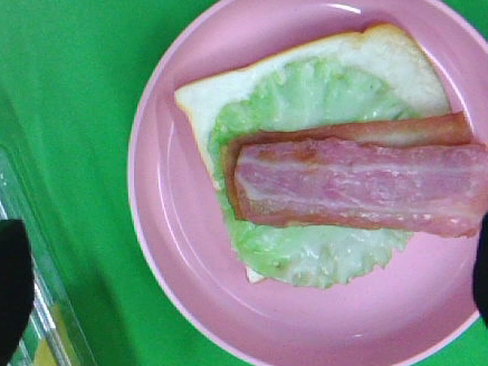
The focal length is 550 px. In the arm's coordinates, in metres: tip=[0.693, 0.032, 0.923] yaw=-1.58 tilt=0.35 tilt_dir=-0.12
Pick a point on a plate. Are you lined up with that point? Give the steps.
Plate: pixel (365, 328)
Going straight down, the gripper lands at: (233, 165)
Error right in the image ≈ 0.075 m
Error up in the image ≈ -0.090 m
Image right, in the arm's axes = (cos(yaw), sin(yaw)) = (cos(-1.58), sin(-1.58)) = (-0.009, -1.000)
Image up, in the arm's axes = (-sin(yaw), cos(yaw)) = (1.000, -0.009)
Move = error right · image right + error up · image up = 0.075 · (-0.009, -1.000) + (-0.090) · (1.000, -0.009) = (-0.091, -0.074) m
Goal = tip + move = (0.693, 0.032) + (-0.091, -0.074) = (0.602, -0.042) m
Length of the move = √((-0.091)² + (-0.074)²) = 0.117 m
Lined up (within 0.02 m)? 0.117 ≥ 0.02, so no
